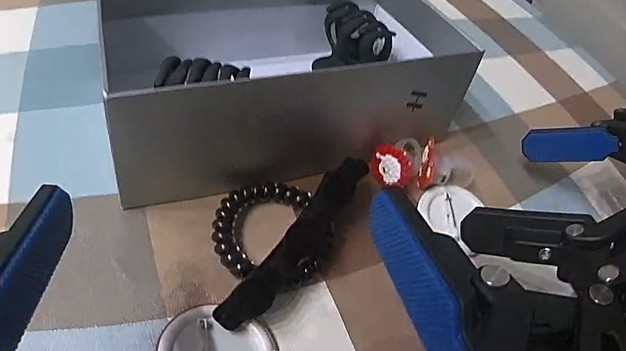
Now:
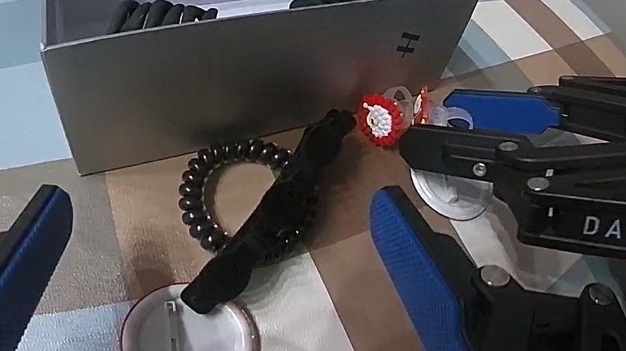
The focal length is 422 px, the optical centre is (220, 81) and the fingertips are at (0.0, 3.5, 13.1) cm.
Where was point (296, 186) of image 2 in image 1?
[315, 222]
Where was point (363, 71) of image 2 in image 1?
[376, 125]
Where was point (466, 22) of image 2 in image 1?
[469, 80]
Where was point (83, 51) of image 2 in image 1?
[135, 101]
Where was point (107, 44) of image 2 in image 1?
[157, 96]
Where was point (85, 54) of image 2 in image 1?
[136, 104]
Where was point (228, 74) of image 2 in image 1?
[258, 126]
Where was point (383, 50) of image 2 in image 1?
[394, 106]
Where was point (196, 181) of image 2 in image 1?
[227, 217]
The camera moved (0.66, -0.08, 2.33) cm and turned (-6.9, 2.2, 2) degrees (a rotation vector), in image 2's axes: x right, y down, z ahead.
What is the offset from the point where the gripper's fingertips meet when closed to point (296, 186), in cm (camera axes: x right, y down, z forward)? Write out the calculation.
Match in image 1: (315, 222)
Lens distortion: too large to triangulate
Depth ≈ 13.4 cm
Right of the camera ≈ 2.5 cm
Down from the camera ≈ 3.5 cm
From the fingertips = (right, down, depth) − fingertips = (2.5, 3.5, 13.4) − (0.0, 3.5, 13.1) = (2.5, 0.0, 0.3) cm
Is that point where the fingertips would close? maybe
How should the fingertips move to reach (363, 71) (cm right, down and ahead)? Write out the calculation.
Match in image 1: (376, 125)
Lens distortion: small
With the camera's turn undone = (376, 125) rotated by (6.9, -2.2, -2) degrees = (358, 69)
Parallax in x = 358 − 363 = -5 px, too small to triangulate
Depth ≈ 17.1 cm
Right of the camera ≈ 6.0 cm
Down from the camera ≈ -0.4 cm
From the fingertips = (right, down, depth) − fingertips = (6.0, -0.4, 17.1) − (0.0, 3.5, 13.1) = (6.0, -3.9, 4.0) cm
Is that point where the fingertips would close? no
